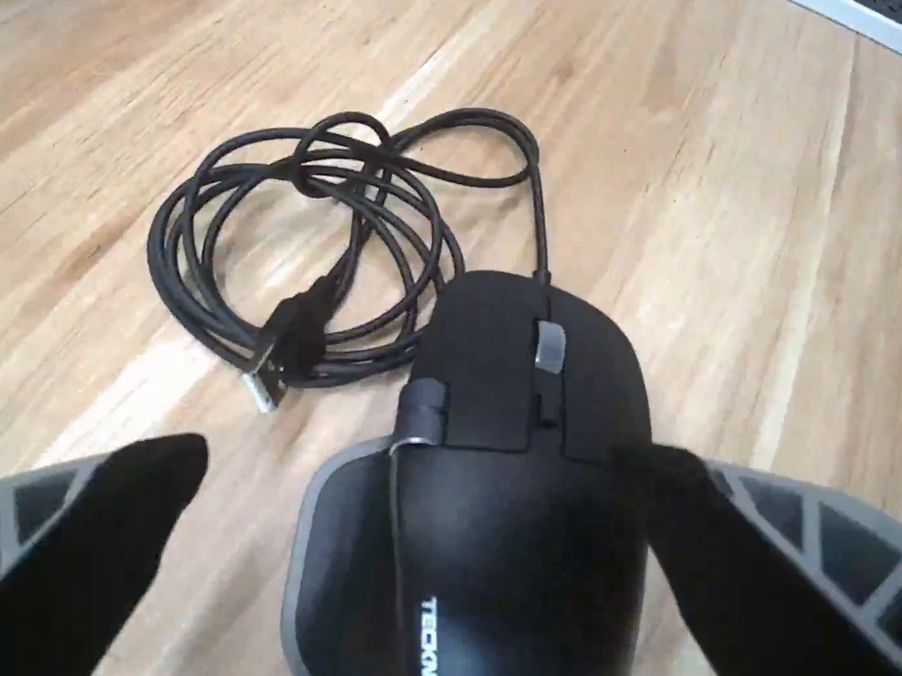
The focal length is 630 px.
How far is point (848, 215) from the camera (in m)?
0.23
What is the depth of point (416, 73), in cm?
25.7
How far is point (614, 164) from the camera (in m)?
0.23
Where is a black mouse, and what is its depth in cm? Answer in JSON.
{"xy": [470, 552], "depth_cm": 11.3}
